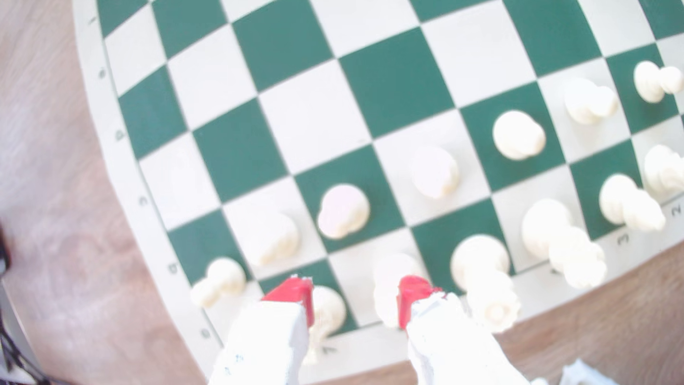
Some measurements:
Compute the norm of the vector from pixel x=88, y=174 to the pawn at x=344, y=216. In centimeters, please. Tell me briefly.
About 15.2 centimetres apart.
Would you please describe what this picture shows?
A white gripper with red tips reaches over a green and white chessboard with white chess pieces on it, resting on a wooden surface.
ok so the pawn at x=344, y=216 and pixel x=88, y=174, which one is further away from the camera in this shot
Answer in a sentence.
It would be pixel x=88, y=174.
From the viewpoint of this shot, is pixel x=85, y=312 under 30 centimetres away?
yes
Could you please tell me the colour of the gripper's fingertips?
Red
